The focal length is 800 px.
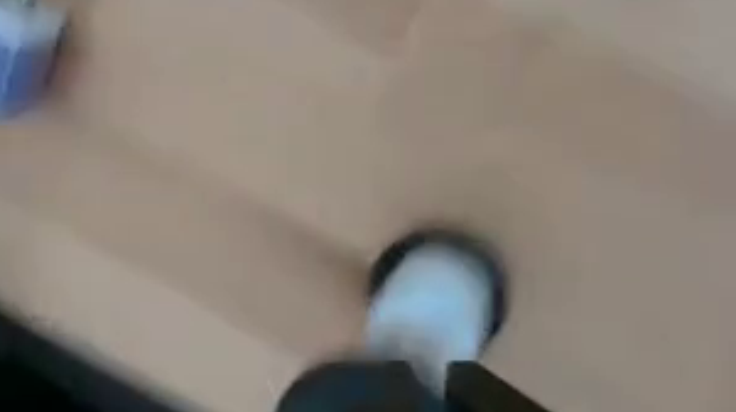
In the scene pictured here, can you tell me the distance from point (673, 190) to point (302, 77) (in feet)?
0.396

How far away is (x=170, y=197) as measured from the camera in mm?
287

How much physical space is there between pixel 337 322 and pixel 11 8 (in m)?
0.152

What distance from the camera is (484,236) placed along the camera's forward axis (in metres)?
0.260

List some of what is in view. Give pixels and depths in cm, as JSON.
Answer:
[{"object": "roll", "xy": [433, 293], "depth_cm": 23.4}]

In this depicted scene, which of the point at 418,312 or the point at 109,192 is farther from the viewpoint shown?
the point at 109,192

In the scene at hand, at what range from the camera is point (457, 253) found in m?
0.257

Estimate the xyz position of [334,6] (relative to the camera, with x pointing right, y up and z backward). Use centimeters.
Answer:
(-1.1, 6.2, -25.3)

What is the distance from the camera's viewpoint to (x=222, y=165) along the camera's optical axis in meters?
0.278

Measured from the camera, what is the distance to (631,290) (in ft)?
0.826

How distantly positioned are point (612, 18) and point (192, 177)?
148mm

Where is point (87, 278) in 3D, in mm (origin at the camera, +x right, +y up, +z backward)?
(-110, -29, -307)

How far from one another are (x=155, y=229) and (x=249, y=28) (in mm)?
84

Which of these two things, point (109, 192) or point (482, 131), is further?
point (109, 192)

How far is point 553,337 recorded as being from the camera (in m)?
0.263

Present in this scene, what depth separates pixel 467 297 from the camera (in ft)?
0.783

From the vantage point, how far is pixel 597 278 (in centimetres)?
25.4

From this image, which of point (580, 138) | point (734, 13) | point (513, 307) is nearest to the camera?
point (734, 13)
